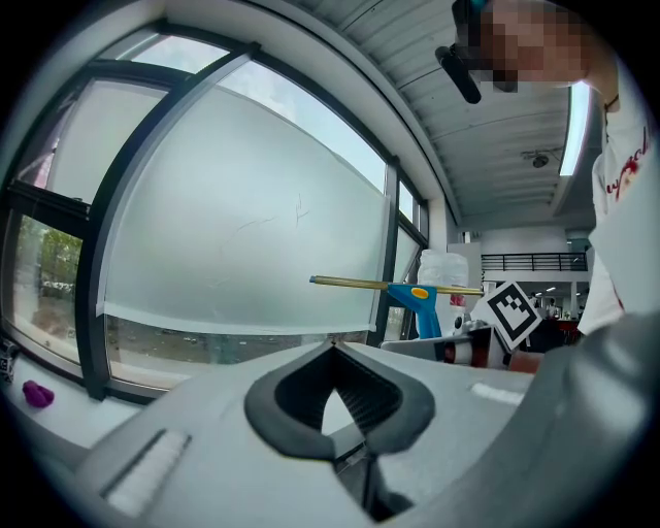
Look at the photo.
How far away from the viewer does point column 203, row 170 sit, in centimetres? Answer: Approx. 50.7 cm
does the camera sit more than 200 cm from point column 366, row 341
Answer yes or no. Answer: No
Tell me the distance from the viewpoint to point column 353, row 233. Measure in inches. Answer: Approx. 43.5 in
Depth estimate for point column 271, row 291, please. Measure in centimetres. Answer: Approx. 72.1 cm
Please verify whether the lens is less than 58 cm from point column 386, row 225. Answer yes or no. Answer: No
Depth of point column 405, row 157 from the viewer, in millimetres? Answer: Approx. 1445 mm
